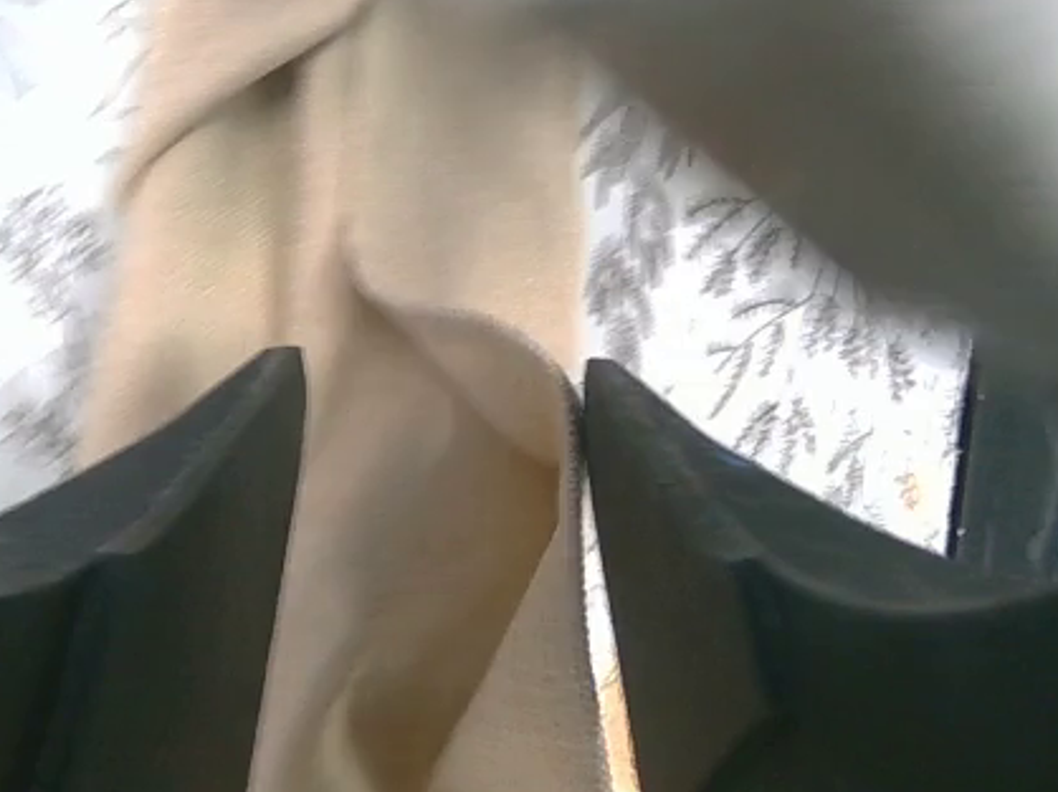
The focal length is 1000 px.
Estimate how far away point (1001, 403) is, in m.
0.32
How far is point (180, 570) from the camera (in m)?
0.08
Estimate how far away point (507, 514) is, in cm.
17.5
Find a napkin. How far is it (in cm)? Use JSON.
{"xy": [418, 223], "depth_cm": 19.0}
